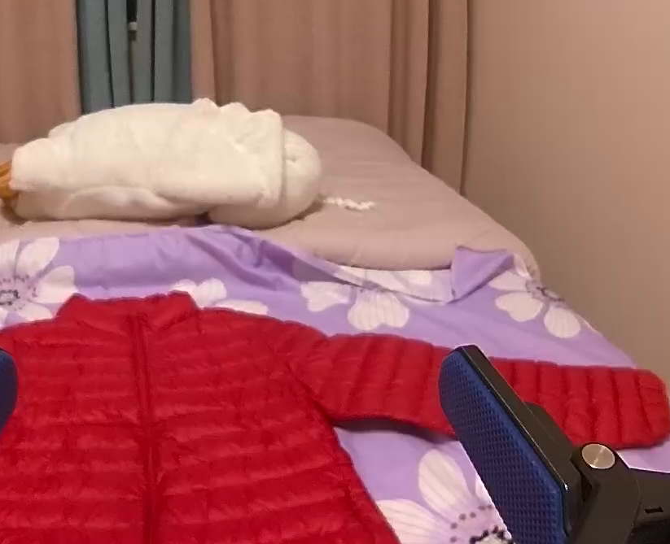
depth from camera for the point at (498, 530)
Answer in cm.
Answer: 38.1 centimetres.
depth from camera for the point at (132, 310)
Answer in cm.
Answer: 62.2 centimetres.
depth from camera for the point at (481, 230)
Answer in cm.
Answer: 87.3 centimetres.
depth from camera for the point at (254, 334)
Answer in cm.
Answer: 60.2 centimetres.
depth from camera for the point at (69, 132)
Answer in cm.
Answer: 78.3 centimetres.
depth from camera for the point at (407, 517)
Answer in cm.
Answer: 40.5 centimetres.
